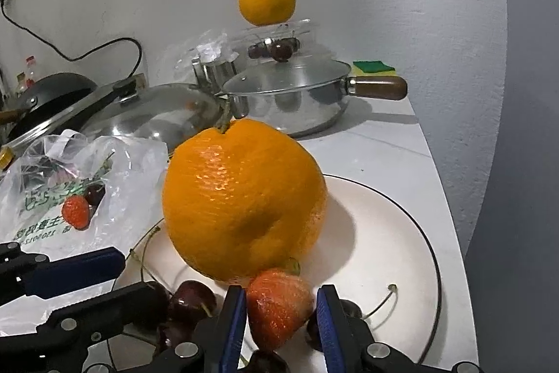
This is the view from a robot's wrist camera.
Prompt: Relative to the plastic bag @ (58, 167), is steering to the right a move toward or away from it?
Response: away from

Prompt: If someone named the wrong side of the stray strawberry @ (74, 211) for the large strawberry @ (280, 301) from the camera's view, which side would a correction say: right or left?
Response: right

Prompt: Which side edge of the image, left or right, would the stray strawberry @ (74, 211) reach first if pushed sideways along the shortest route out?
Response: left

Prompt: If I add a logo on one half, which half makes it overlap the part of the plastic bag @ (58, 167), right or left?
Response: left

